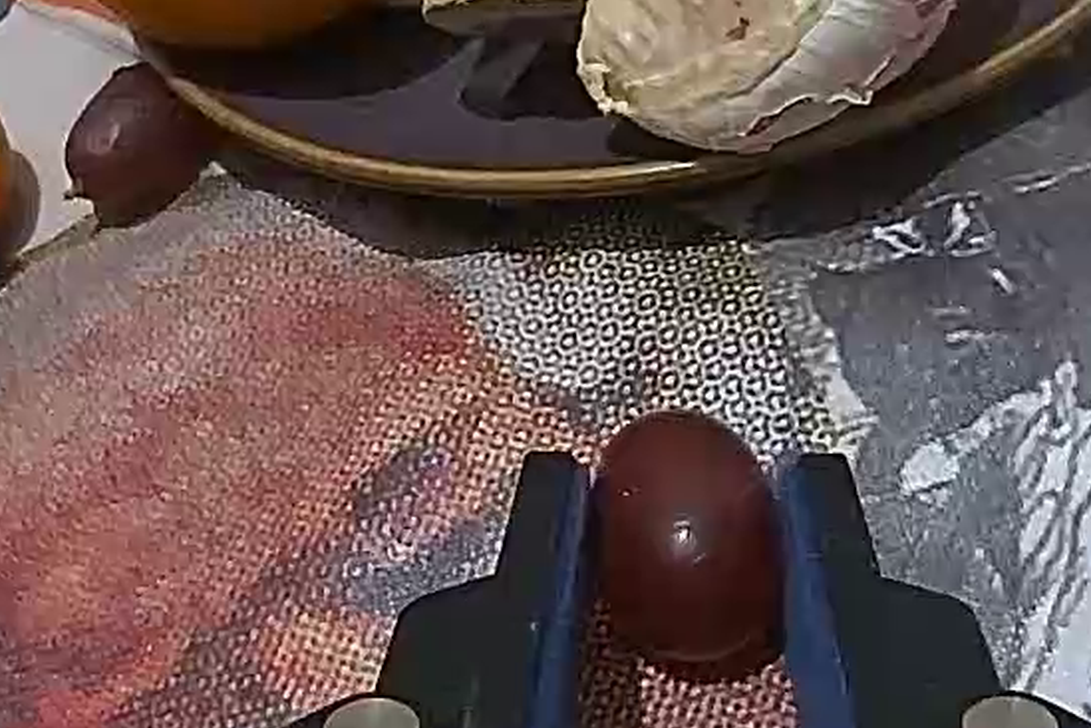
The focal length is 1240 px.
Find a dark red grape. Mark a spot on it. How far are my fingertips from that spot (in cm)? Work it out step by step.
Where the fingertips would meet: at (680, 539), depth: about 12.9 cm
Dark red grape: at (688, 544), depth: about 11.2 cm
Forward = object depth - fingertip depth = 11.2 - 12.9 = -1.7 cm
Right of the fingertips: about 0.1 cm
Down from the fingertips: about -0.4 cm
Distance = sqrt(forward^2 + right^2 + down^2) = sqrt((-1.7)^2 + 0.1^2 + (-0.4)^2) = 1.7 cm
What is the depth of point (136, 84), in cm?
17.6
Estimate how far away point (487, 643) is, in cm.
9.1
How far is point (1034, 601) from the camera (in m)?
0.117
